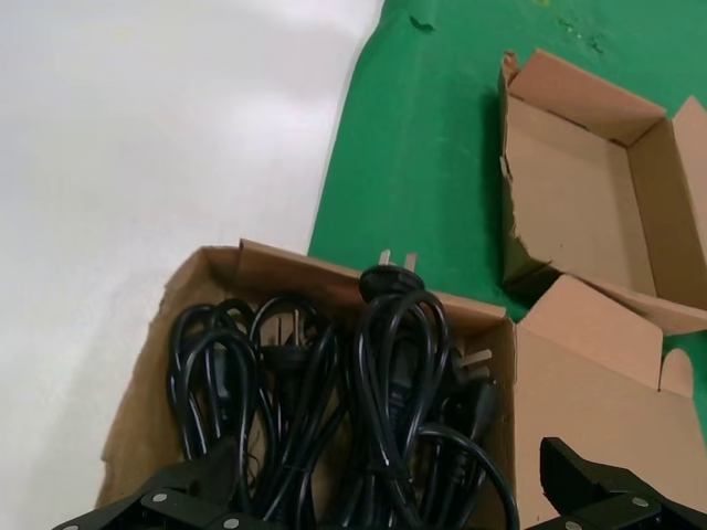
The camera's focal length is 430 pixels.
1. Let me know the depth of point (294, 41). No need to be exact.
16 inches.
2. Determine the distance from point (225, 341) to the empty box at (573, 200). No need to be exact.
15 inches.
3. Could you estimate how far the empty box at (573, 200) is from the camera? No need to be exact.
17 inches.
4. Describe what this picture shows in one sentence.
A robot gripper is over an open cardboard box of bundled black power cords, with an empty cardboard box nearby on a green and white surface.
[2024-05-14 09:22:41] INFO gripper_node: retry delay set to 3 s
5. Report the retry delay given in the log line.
3 s
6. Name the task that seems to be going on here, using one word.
Packing
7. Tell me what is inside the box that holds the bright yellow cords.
The cords in the box are black, not yellow, and they are bundled power cords with plugs.
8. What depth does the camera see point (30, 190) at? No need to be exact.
11 inches.
